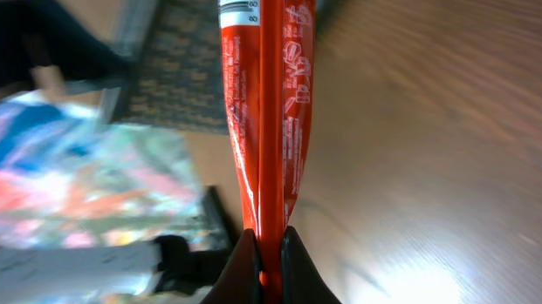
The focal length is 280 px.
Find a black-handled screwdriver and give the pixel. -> I can't tell, because I don't see any black-handled screwdriver.
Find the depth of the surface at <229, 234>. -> 57 centimeters.
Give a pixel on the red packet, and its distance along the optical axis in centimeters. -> <268, 106>, 8 centimeters
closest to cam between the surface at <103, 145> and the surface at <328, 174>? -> The surface at <328, 174>.
